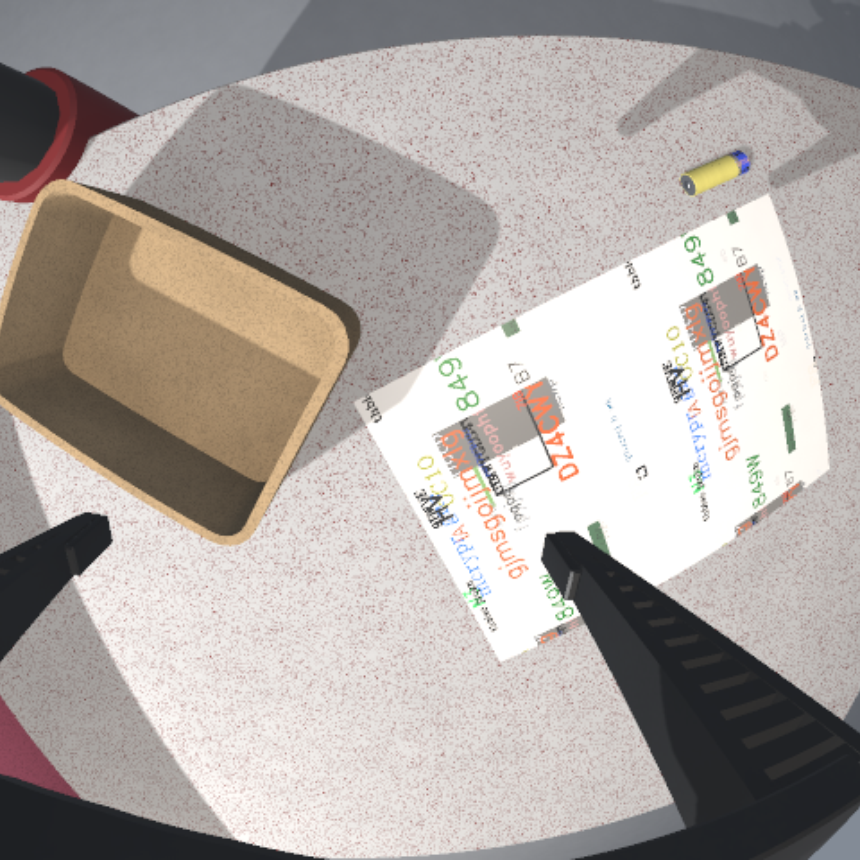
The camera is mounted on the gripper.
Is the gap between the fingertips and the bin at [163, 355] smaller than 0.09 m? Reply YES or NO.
NO
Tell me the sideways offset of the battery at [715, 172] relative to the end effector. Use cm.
Right 20.3 cm
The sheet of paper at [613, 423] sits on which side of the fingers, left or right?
Right
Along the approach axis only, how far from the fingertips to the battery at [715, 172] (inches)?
Around 5.6 in
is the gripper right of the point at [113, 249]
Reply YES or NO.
YES
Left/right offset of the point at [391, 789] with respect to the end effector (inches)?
Right 1.2 in
